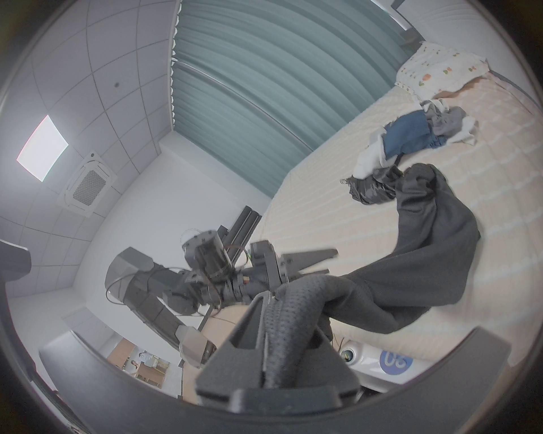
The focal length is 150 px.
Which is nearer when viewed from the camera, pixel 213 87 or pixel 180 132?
pixel 213 87

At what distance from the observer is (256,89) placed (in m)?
1.413

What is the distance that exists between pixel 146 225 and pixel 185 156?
1.634 meters

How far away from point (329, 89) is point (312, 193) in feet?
3.927

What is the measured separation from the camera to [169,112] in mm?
2128

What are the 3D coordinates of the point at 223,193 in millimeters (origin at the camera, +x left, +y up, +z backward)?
(1024, 504, -3072)

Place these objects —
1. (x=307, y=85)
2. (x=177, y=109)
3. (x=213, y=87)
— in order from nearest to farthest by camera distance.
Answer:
1. (x=307, y=85)
2. (x=213, y=87)
3. (x=177, y=109)

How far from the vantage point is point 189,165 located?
2.716m

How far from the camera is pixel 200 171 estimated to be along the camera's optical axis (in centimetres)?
274.8

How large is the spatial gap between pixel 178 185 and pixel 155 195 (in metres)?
0.534

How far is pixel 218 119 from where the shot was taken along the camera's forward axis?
79.59 inches

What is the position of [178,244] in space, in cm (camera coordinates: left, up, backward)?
(185.5, -54.5, -262.0)

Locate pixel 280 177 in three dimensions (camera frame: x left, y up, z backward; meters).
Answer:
(-0.182, 0.712, -2.600)

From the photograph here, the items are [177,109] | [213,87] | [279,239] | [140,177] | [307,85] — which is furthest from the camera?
[140,177]

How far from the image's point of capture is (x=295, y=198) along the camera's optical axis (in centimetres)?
111.0

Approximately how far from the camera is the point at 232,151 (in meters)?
2.548

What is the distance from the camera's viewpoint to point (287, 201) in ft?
4.044

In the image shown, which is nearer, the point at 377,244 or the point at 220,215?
the point at 377,244

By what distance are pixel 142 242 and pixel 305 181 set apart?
3.170m

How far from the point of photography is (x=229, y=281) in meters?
0.227

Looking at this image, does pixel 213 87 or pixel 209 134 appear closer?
pixel 213 87

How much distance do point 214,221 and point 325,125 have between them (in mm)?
2662

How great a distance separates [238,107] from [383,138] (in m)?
2.013
